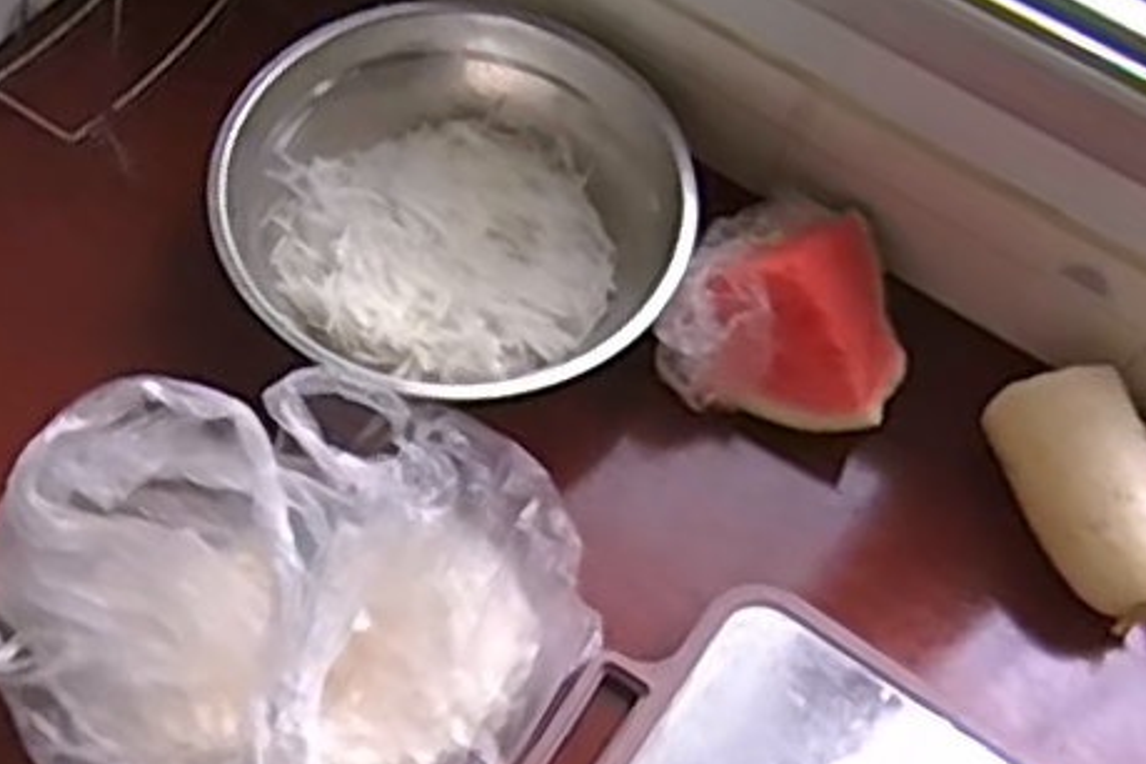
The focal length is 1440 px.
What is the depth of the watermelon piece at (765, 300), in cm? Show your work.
Edge pixels: (655, 353), (906, 353)
Real span ≈ 12.1 cm
Span in pixels = 906 - 655 = 251 px
Distance from the camera = focal length * real span / span in pixels = 1440 * 12.1 / 251 = 69.4 cm
